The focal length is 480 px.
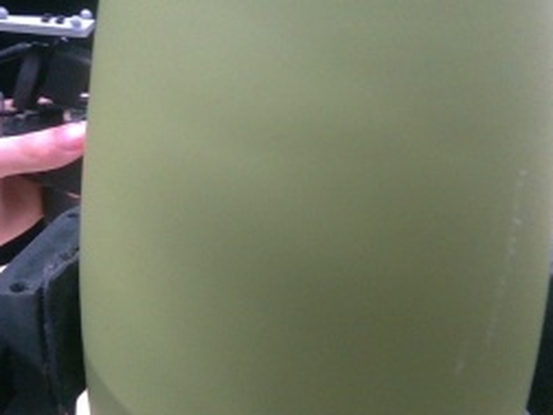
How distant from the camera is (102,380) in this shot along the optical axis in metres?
0.070

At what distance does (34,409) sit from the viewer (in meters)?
0.073

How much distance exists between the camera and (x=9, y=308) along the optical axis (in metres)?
0.068

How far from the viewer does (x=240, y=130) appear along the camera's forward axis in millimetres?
52

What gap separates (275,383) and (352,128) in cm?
3.2

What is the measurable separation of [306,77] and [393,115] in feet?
0.033

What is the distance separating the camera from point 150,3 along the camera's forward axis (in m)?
0.054

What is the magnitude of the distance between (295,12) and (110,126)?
0.027 metres

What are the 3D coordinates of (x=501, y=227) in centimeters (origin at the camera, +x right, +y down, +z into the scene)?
(2.6, 0.2, 5.7)

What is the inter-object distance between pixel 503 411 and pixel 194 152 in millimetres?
55

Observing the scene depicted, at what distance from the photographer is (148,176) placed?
0.057 meters

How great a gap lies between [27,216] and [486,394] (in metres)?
0.276

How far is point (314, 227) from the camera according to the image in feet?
0.175

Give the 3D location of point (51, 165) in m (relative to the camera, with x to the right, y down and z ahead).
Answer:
(-0.117, -0.022, 0.240)

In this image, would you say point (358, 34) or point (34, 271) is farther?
point (34, 271)

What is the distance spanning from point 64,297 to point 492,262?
6.2 cm

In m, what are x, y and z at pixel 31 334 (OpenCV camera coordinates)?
(-0.037, 0.019, 0.069)

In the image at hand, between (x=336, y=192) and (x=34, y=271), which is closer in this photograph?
(x=336, y=192)

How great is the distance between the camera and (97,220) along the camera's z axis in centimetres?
6.4

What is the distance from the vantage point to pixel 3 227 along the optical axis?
0.877ft
